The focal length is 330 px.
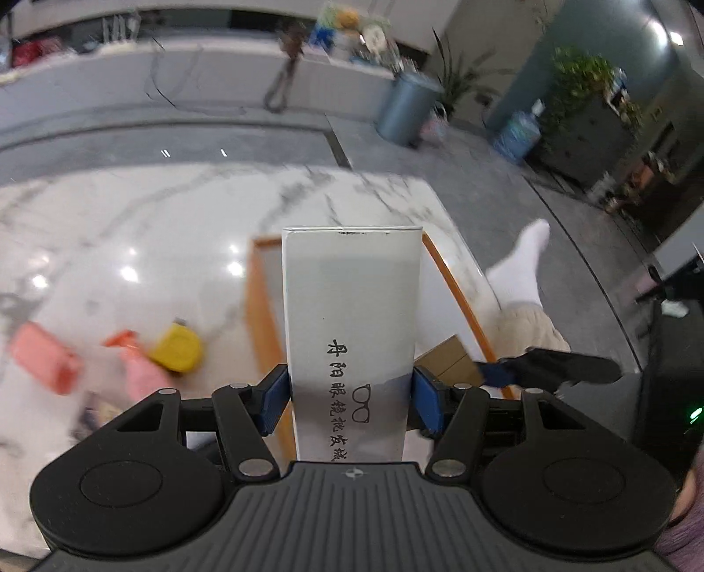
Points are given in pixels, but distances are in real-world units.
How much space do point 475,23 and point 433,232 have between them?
1911mm

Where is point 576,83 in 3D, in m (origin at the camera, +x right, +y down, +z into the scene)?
(1.710, -1.614, 1.693)

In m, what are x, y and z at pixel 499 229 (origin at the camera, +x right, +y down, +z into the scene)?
(0.746, -0.328, 1.547)

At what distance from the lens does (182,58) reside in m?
1.06

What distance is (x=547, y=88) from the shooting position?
1.91m

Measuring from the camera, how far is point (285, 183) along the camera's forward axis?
530 mm

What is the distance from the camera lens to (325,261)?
114 mm

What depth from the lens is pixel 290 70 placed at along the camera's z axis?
1321mm

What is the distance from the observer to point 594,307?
5.124 ft

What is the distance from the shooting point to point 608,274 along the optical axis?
192.6 cm

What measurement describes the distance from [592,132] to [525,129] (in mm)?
848

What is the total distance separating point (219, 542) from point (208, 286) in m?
0.37

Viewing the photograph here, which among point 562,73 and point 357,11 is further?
point 562,73

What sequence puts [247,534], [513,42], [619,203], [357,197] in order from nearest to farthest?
[247,534]
[357,197]
[513,42]
[619,203]

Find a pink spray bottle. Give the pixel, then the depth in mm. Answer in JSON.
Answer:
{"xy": [141, 372], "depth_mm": 255}

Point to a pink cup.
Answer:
(44, 363)

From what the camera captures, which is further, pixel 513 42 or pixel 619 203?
pixel 619 203

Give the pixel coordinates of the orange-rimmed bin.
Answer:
(258, 317)

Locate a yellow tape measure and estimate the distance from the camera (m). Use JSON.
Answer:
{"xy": [176, 350], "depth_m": 0.300}

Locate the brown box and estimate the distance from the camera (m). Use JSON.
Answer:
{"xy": [447, 359], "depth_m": 0.216}

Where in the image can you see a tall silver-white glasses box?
(350, 317)

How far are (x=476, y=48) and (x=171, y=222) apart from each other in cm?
221.0

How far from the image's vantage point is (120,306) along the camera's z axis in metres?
0.32
